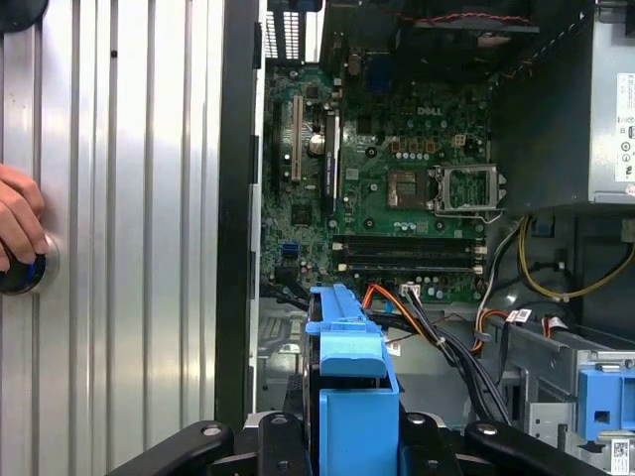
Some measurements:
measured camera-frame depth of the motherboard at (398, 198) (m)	0.413
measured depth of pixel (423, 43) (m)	0.294
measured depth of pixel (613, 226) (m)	0.376
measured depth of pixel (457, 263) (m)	0.408
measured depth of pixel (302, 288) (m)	0.350
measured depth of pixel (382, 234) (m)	0.415
